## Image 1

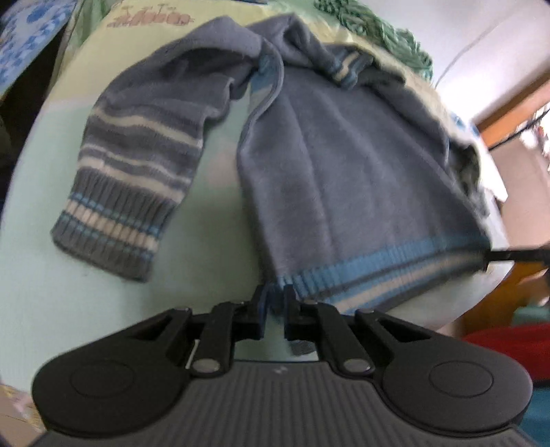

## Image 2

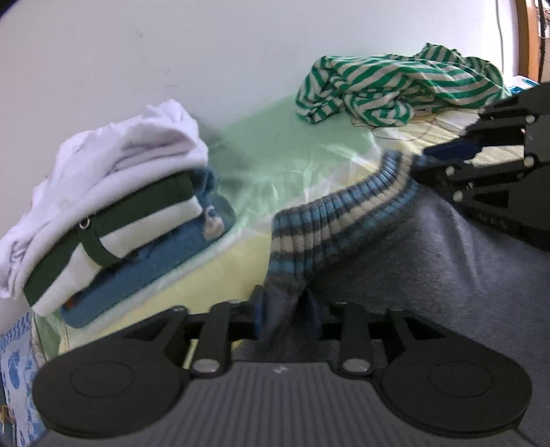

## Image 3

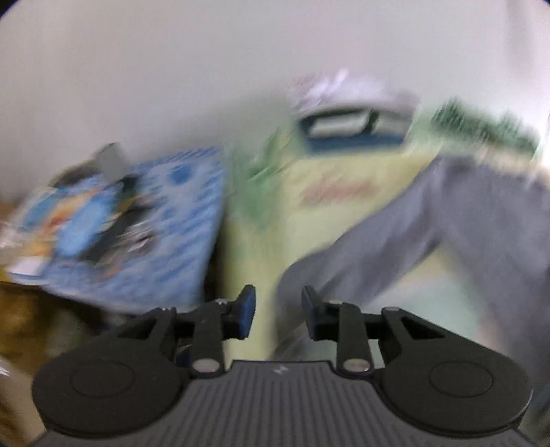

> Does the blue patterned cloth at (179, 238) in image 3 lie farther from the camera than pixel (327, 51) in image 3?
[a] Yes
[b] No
[b] No
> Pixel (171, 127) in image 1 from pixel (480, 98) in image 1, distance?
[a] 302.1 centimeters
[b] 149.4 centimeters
[b] 149.4 centimeters
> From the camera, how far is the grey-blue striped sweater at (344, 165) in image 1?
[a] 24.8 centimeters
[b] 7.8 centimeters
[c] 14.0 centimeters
[a] 24.8 centimeters
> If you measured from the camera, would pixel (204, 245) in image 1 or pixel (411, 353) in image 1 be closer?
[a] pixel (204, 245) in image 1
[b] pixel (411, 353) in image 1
[b] pixel (411, 353) in image 1
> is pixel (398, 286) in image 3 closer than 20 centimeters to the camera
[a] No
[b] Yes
[a] No
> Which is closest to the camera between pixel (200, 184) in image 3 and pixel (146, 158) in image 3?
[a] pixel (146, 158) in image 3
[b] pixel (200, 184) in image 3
[b] pixel (200, 184) in image 3
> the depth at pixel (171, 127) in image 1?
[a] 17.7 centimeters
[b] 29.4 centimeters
[a] 17.7 centimeters
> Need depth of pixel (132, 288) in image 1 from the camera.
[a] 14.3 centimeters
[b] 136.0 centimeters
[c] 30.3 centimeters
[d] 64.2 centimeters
[a] 14.3 centimeters
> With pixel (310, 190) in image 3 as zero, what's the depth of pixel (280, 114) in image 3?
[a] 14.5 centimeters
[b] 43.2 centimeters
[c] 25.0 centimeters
[c] 25.0 centimeters
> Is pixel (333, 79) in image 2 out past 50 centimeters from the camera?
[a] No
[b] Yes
[a] No
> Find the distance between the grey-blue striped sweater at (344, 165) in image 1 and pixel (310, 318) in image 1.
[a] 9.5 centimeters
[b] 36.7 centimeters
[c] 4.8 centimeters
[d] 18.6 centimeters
[d] 18.6 centimeters
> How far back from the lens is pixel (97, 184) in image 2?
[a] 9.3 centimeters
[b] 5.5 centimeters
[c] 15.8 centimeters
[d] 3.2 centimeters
[c] 15.8 centimeters
